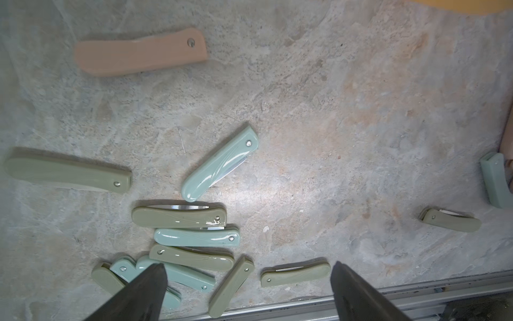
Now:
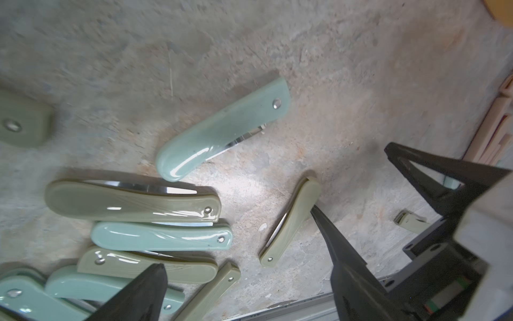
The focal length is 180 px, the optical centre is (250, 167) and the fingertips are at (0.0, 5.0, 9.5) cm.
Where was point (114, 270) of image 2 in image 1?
[167, 258]
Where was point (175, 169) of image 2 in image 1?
[191, 194]
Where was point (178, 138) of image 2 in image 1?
[191, 175]
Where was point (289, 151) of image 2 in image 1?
[272, 170]
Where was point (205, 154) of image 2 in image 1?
[208, 182]
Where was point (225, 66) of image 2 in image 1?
[211, 129]
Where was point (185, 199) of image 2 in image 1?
[202, 212]
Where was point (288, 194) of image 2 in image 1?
[281, 202]
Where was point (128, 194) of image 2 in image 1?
[169, 212]
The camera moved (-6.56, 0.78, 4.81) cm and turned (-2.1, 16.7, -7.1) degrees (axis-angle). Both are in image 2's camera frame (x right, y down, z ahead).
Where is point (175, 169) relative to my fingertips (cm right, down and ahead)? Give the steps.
In image 1: (191, 194)
Lens distortion: small
With the camera's turn undone = (191, 194) rotated by (2.1, -16.7, 7.1) degrees = (122, 179)
Disparity in x = 122 - 175 = -53 px
Pixels from centre = 122 - 250 = -128 px
Depth = (focal length * move right - pixels from centre * move ahead) / disparity = (180 * (-6.56) - (-128) * 4.81) / (-53) = (-1180.8 - (-615.68)) / (-53) = -565.12 / (-53) = 10.7 cm
Right of the camera = (x - centre x) * depth / focal length = (175 - 250) * 10.7 / 180 = -4.5 cm
Down from the camera = (y - centre y) * depth / focal length = (169 - 167) * 10.7 / 180 = 0.1 cm
From the fingertips = (right, down, depth) - fingertips = (-4.5, 0.1, 10.7) - (0.0, 5.0, 9.5) = (-4.5, -4.9, 1.2) cm
Would closing now pinch that exact spot? no
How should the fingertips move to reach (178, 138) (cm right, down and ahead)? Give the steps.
In image 1: (191, 175)
Lens distortion: small
With the camera's turn undone = (191, 175) rotated by (2.1, -16.7, 7.1) degrees = (125, 157)
Disparity in x = 125 - 178 = -53 px
Pixels from centre = 125 - 250 = -125 px
Depth = (focal length * move right - pixels from centre * move ahead) / disparity = (180 * (-6.56) - (-125) * 4.81) / (-53) = (-1180.8 - (-601.25)) / (-53) = -579.55 / (-53) = 10.9 cm
Right of the camera = (x - centre x) * depth / focal length = (178 - 250) * 10.9 / 180 = -4.4 cm
Down from the camera = (y - centre y) * depth / focal length = (138 - 167) * 10.9 / 180 = -1.8 cm
From the fingertips = (right, down, depth) - fingertips = (-4.4, -1.8, 10.9) - (0.0, 5.0, 9.5) = (-4.4, -6.8, 1.4) cm
Would closing now pinch that exact spot? no
